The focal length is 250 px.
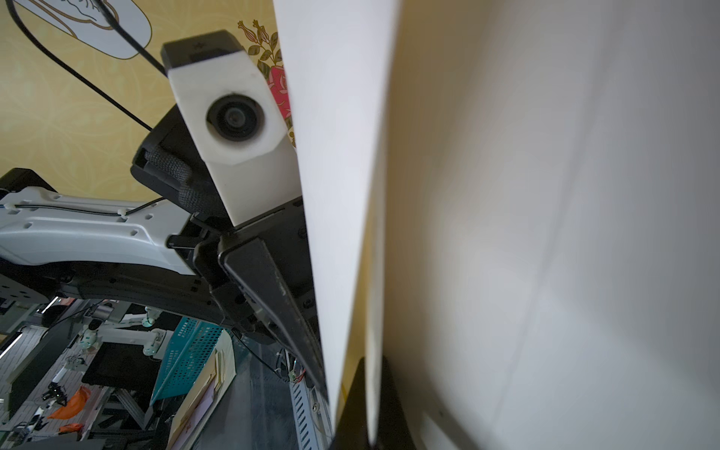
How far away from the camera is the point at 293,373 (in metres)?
0.456

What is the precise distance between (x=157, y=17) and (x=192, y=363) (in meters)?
0.822

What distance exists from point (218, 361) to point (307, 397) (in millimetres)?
441

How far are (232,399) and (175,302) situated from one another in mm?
356

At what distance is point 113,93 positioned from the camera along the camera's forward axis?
0.474 metres

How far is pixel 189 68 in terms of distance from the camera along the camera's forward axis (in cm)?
10.0

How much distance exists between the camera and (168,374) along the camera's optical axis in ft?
2.454

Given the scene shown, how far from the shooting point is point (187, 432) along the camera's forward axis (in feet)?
2.079

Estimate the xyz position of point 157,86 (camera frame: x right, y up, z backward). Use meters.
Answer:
(-0.413, 0.257, -0.494)

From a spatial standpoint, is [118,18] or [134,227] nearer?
[134,227]

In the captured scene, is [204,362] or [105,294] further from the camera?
[204,362]

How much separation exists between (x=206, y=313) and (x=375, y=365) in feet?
1.287

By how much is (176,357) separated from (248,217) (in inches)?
40.51

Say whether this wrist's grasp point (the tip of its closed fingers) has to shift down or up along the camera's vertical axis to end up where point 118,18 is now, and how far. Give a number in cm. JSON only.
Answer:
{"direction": "up", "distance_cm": 38.6}

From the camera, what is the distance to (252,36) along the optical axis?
20.68 inches

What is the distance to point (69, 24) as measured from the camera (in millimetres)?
417

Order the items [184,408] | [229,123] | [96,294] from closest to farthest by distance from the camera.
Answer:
[229,123], [96,294], [184,408]

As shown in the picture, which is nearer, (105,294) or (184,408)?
(105,294)

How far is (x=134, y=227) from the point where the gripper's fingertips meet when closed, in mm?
279

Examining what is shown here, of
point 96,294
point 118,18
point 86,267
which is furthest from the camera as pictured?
point 118,18

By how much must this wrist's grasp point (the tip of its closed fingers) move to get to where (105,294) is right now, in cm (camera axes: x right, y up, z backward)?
(-34.3, -3.1, -23.4)

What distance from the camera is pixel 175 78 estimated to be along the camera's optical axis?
0.099 m

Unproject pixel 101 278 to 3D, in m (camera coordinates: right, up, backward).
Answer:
(-0.334, -0.060, -0.315)

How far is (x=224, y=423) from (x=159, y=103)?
65.0 centimetres

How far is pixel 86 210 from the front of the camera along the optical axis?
246 mm

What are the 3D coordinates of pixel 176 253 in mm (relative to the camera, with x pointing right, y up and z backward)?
(-189, -25, -249)
